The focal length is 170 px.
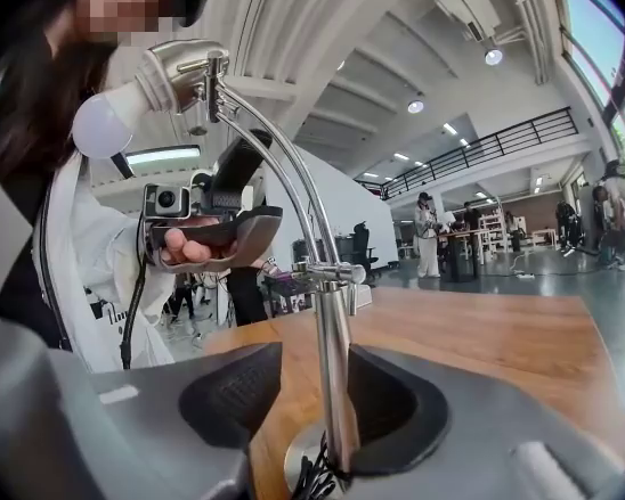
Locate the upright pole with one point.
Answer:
(330, 360)

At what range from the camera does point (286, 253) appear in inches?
121.74

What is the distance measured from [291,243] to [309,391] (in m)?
2.941

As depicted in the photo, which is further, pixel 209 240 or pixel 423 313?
pixel 423 313

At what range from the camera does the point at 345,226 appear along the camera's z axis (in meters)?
4.067

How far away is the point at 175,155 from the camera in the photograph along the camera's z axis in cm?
180.6

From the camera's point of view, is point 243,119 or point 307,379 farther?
point 243,119

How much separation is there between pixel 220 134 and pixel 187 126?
482mm

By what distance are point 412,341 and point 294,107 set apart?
225.8 centimetres

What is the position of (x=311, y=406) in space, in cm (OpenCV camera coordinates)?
(-0.2, 28.1, 24.2)

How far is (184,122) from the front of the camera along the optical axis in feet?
5.330

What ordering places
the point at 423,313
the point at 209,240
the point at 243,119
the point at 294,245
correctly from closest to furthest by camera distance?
1. the point at 209,240
2. the point at 423,313
3. the point at 243,119
4. the point at 294,245

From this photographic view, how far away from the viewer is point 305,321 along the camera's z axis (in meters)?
0.710

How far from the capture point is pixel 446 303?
55.7 cm

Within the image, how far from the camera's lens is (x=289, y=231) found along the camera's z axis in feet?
10.283

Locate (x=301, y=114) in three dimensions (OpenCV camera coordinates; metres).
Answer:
(-0.131, -1.588, 1.738)

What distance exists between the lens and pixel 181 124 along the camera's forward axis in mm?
1649

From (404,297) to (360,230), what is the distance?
2.156 metres
